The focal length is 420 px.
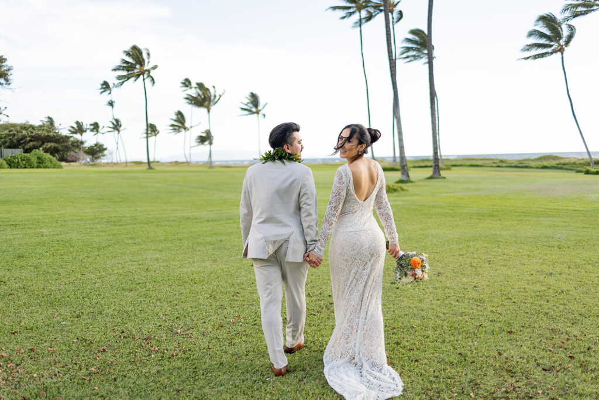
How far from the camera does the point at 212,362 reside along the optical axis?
11.2ft

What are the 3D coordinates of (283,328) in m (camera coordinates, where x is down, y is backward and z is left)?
(1.27, -4.19, 0.15)

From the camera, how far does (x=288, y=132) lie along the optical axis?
3.07 metres

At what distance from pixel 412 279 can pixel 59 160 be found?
64.6m

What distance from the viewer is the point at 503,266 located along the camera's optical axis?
6.30 meters

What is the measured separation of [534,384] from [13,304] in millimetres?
5230

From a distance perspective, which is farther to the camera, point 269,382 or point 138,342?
point 138,342

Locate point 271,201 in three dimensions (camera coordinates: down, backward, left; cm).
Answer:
(1, -308, 21)

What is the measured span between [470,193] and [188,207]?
38.7 ft

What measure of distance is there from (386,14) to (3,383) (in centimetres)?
2475

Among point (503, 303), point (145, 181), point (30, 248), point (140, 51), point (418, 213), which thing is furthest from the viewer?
point (140, 51)

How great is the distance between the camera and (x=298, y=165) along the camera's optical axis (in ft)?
10.00

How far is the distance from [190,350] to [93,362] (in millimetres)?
764

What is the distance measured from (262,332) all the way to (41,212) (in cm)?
1065

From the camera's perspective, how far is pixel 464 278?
18.7 feet

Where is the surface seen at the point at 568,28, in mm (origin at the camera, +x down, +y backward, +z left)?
(-14558, -35938, -22959)

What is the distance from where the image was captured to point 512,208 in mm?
12922

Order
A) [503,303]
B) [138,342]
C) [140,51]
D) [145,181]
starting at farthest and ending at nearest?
[140,51], [145,181], [503,303], [138,342]

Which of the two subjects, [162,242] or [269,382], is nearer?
[269,382]

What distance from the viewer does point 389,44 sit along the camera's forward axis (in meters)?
24.3

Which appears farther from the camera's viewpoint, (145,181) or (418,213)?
(145,181)

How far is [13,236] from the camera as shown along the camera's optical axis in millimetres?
8695

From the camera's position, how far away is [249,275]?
595cm
